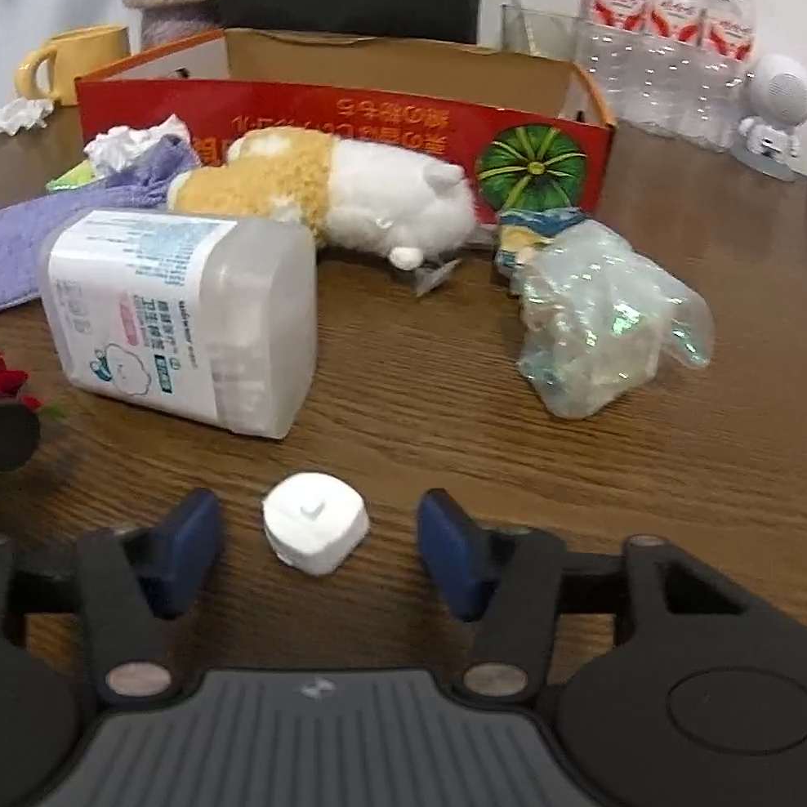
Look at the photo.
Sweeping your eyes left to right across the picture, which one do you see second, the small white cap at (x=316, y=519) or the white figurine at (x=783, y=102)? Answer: the white figurine
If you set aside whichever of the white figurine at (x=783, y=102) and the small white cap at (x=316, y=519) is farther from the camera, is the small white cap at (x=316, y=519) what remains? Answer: yes
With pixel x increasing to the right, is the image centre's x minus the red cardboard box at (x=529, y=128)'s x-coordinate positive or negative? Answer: negative
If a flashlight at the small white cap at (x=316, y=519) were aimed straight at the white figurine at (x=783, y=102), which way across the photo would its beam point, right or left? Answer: right
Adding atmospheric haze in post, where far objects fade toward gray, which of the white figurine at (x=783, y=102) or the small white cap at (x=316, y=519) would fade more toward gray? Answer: the white figurine
